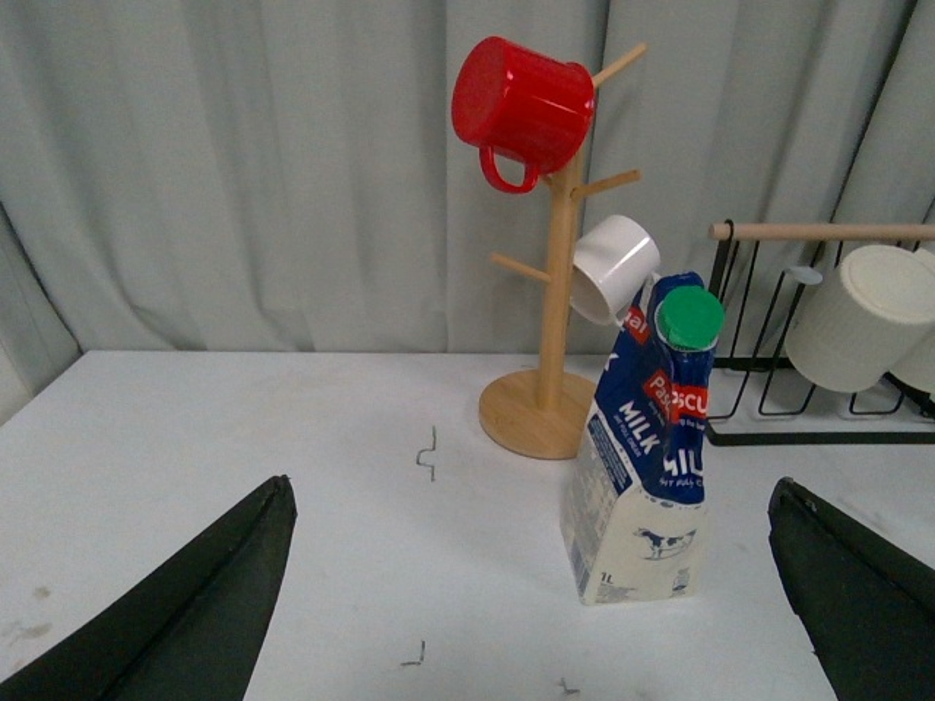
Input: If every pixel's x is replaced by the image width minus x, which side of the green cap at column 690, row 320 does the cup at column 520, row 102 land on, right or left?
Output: right
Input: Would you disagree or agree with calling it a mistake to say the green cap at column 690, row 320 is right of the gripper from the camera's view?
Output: disagree
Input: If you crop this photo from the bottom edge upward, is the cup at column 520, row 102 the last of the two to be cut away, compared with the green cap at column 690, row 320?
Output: yes
